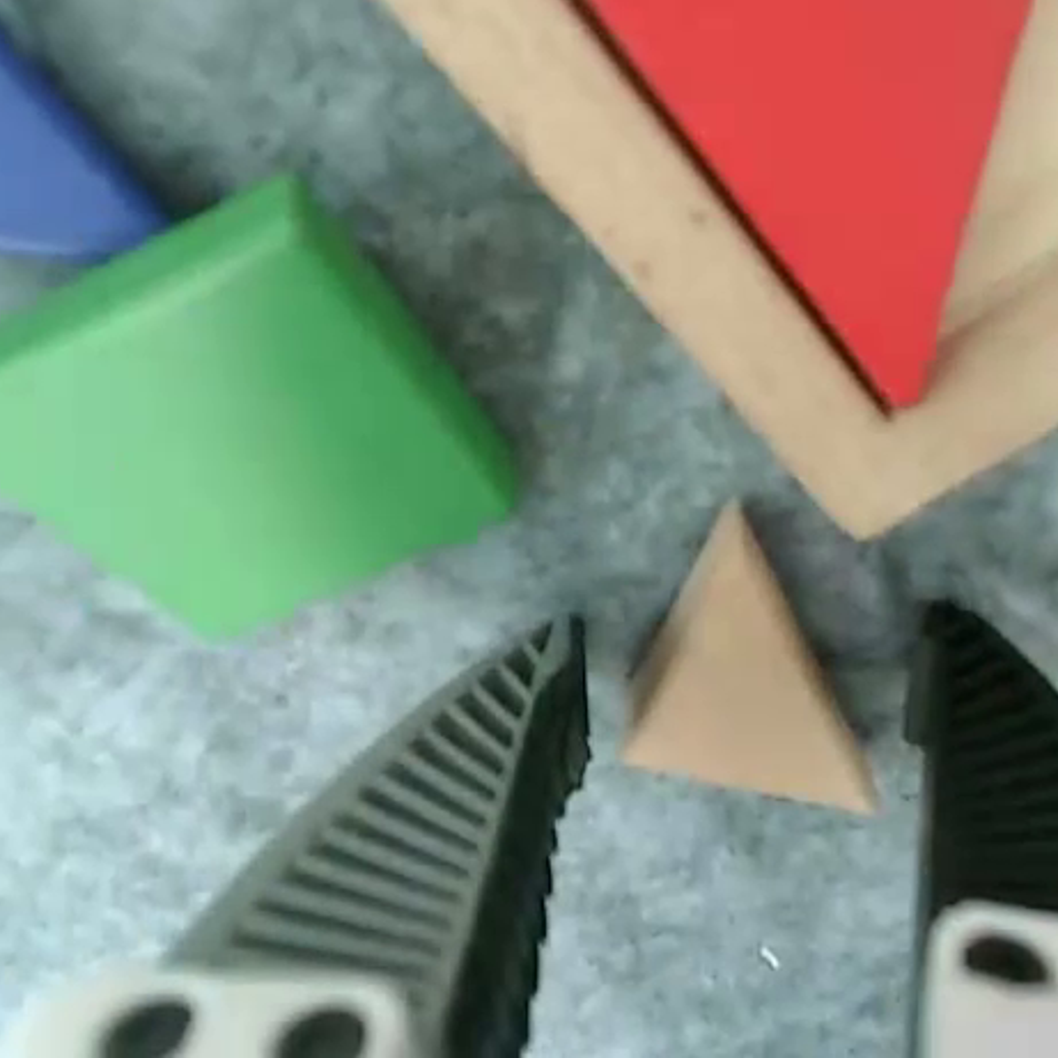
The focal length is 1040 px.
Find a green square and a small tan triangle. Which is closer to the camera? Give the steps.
Green square: at (228, 405), depth ≈ 8.4 cm
Small tan triangle: at (742, 687), depth ≈ 10.7 cm
Compare the depths: 8.4 < 10.7
Closer to the camera: green square
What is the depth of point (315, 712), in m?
0.126
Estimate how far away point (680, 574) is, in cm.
11.2
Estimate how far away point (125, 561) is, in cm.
9.1
